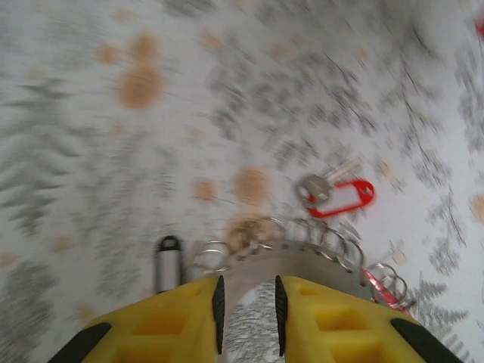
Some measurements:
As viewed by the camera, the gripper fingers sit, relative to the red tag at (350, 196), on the left.
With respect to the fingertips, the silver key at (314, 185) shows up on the right side of the frame.
